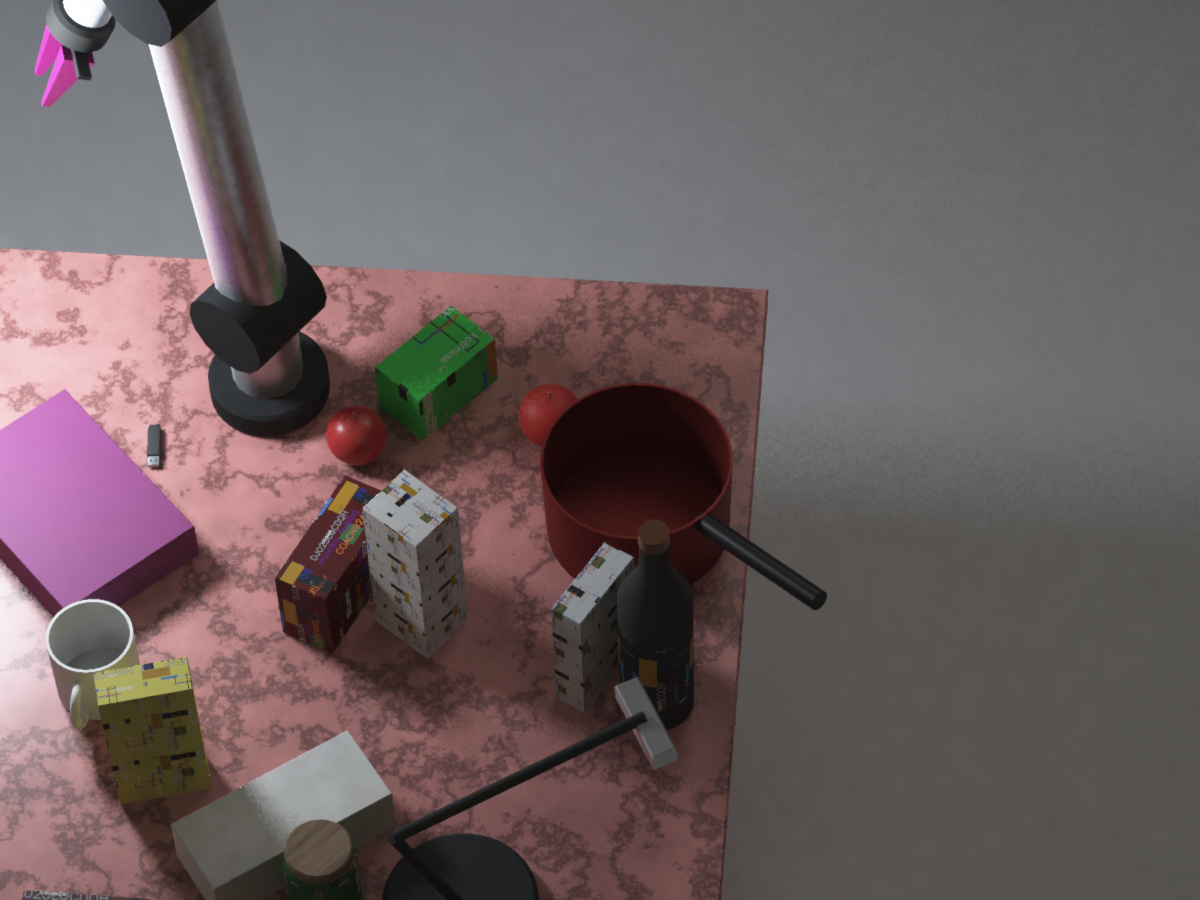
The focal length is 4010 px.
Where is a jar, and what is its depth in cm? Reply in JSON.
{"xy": [321, 863], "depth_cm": 386.6}
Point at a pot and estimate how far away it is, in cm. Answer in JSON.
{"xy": [646, 475], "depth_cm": 427.6}
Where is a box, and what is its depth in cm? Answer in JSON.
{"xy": [589, 628], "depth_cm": 400.2}
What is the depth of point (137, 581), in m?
4.188
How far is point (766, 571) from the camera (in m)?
4.050
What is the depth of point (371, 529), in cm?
403.2
